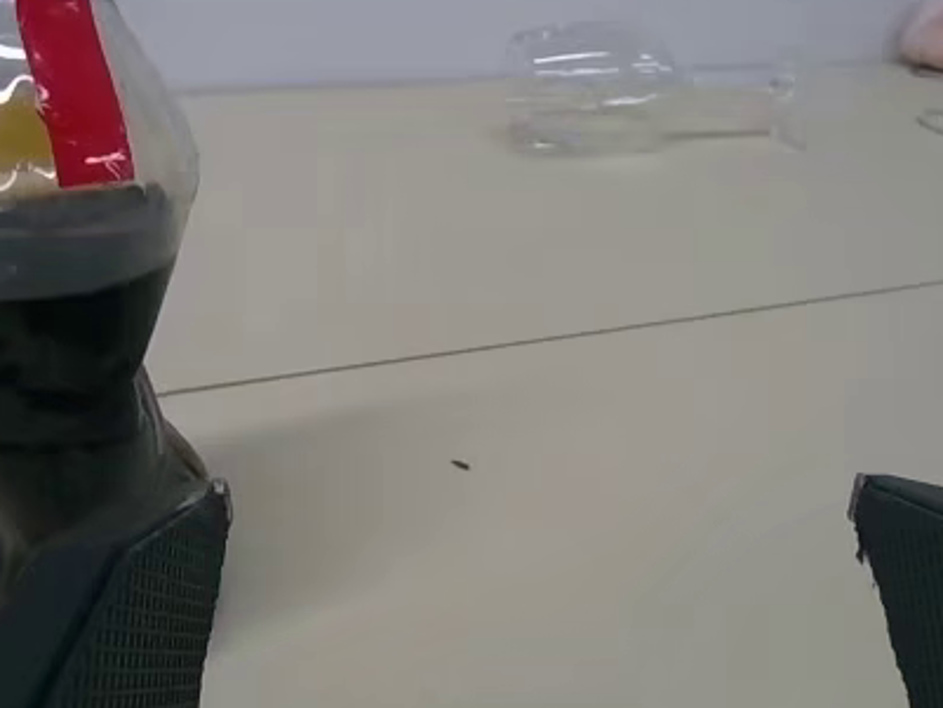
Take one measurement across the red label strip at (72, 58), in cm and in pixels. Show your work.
Actual size ≈ 1.0 cm
Endpoints: (32, 67), (101, 53)
Size in pixels = √((101 − 32)² + (67 − 53)²) = 70 px
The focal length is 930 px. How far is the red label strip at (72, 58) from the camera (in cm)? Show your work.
Distance from the camera = focal length × actual size ÷ size in pixels = 930 × 1.0 ÷ 70 = 13.3 cm
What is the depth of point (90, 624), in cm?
6.7
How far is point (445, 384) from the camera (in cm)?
27.8
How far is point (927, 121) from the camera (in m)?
0.603
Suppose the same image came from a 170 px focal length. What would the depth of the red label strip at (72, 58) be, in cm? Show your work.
Distance from the camera = focal length × actual size ÷ size in pixels = 170 × 1.0 ÷ 70 = 2.4 cm
